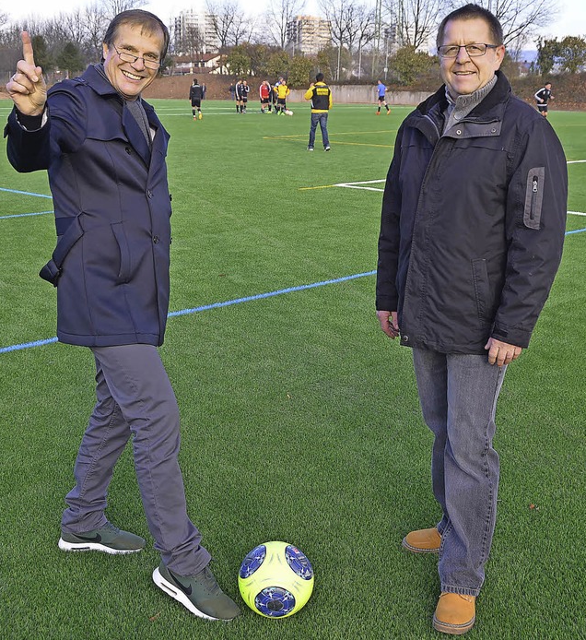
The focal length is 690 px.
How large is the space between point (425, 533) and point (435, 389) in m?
0.75

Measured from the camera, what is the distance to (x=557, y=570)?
9.43 feet

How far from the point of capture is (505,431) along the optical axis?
13.2ft

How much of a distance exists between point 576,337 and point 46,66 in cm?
7880

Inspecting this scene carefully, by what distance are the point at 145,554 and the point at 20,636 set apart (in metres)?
0.61

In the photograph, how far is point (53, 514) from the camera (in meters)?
3.27

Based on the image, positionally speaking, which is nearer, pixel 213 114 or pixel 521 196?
pixel 521 196

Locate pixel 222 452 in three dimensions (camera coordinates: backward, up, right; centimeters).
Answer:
(-381, -73, -39)

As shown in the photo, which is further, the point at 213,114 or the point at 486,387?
the point at 213,114

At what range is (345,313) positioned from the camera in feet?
20.1

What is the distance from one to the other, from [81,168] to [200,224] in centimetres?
760

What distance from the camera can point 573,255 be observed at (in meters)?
8.23

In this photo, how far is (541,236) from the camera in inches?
89.0

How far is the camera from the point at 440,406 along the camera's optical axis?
8.91 ft

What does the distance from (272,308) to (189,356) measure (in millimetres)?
1305

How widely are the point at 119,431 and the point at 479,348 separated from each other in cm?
148

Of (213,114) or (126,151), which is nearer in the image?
(126,151)

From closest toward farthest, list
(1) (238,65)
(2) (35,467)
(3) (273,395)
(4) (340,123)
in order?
(2) (35,467) → (3) (273,395) → (4) (340,123) → (1) (238,65)

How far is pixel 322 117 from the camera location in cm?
1943

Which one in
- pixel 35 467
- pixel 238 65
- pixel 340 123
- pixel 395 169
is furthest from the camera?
pixel 238 65

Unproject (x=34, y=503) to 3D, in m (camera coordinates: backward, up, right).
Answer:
(-3.34, -0.89, -1.25)

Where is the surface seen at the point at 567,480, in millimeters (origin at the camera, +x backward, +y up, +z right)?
(-3538, -821, 1408)

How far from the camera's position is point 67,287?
8.03 feet
